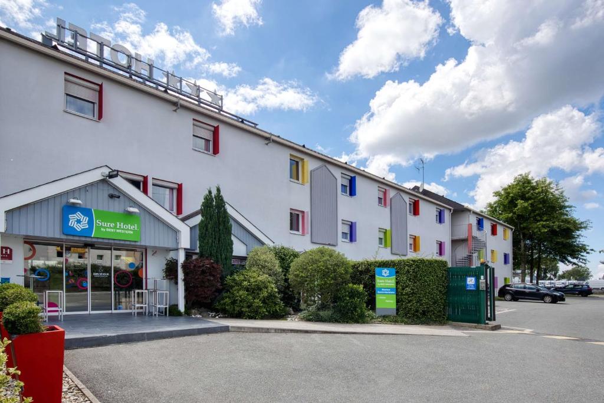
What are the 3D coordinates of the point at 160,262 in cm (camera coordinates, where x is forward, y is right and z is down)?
(1523, -475, 205)

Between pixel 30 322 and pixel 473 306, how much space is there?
13.2 metres

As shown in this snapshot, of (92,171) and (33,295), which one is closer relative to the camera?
(33,295)

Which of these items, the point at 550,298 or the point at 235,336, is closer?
the point at 235,336

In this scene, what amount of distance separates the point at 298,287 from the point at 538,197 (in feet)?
135

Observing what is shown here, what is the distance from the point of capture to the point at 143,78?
15.8 m

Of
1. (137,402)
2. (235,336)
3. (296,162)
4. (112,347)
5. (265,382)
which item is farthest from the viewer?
(296,162)

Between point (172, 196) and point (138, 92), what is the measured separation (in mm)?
3729

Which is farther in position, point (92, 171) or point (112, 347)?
point (92, 171)

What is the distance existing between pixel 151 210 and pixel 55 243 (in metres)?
2.75

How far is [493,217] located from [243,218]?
137 ft

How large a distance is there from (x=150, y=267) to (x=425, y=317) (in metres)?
9.22

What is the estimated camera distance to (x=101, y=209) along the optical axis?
12516 mm

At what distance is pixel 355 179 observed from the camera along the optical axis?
2567 centimetres

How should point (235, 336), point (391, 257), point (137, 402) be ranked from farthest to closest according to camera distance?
1. point (391, 257)
2. point (235, 336)
3. point (137, 402)

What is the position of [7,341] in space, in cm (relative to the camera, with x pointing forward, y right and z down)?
(332, -215, 102)

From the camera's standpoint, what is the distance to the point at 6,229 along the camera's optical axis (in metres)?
10.4

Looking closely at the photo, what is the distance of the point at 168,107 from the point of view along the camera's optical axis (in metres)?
16.3

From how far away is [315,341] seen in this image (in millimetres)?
10445

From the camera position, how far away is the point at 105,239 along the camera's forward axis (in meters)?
12.6

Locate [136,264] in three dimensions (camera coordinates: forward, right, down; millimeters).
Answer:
(14680, -5336, 2036)

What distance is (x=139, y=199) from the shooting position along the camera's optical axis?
13320mm

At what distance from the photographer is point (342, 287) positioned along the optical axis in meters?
14.6
